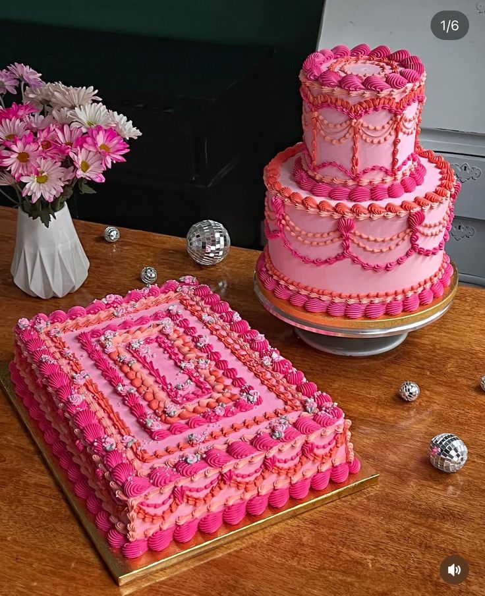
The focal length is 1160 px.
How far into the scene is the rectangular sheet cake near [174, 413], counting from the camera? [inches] 48.0 inches.
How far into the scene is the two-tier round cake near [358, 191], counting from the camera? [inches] 51.7 inches.
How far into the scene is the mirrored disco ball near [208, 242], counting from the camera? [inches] 60.6 inches.
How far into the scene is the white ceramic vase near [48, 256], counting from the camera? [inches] 57.9 inches.
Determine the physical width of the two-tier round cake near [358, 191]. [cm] 21.5 centimetres.
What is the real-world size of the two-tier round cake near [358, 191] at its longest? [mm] 312 millimetres.
